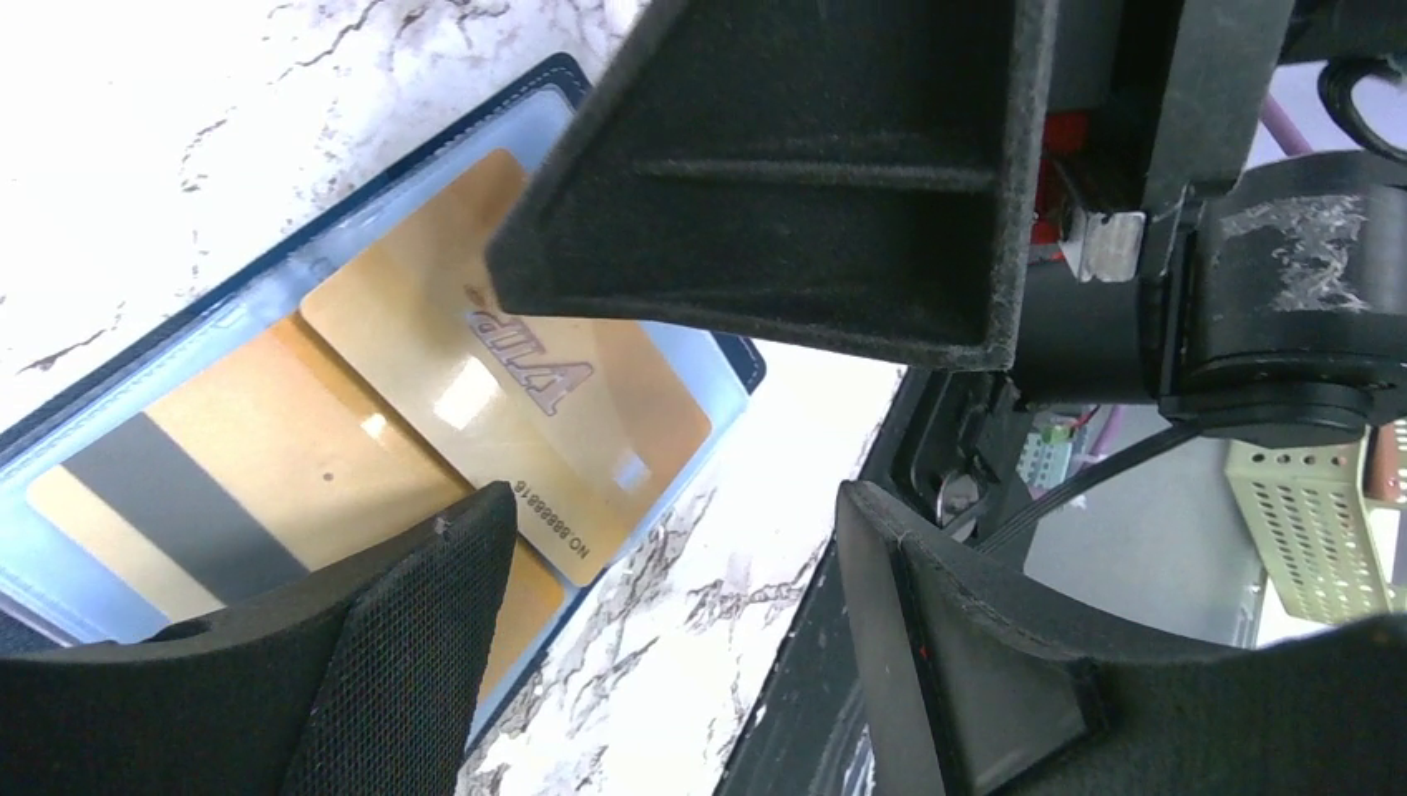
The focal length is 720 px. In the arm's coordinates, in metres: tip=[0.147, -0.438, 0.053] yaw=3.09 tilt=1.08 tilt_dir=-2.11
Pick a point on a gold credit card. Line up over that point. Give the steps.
Gold credit card: at (550, 402)
Going straight down, the gripper lands at: (604, 488)
Offset right in the picture ≈ -0.015 m
Offset up in the picture ≈ 0.019 m
Picture right, in the arm's axes = (cos(yaw), sin(yaw)) = (cos(3.09), sin(3.09)) = (-0.999, 0.052)
Picture up, in the arm's axes = (-sin(yaw), cos(yaw)) = (-0.052, -0.999)
Move = offset right × picture right + offset up × picture up = -0.015 × (-0.999, 0.052) + 0.019 × (-0.052, -0.999) = (0.014, -0.020) m
New position = tip + move = (0.147, -0.438) + (0.014, -0.020) = (0.161, -0.458) m
Length of the move = √(0.014² + (-0.020)²) = 0.024 m
Already lined up (within 0.02 m)? 0.024 ≥ 0.02, so no
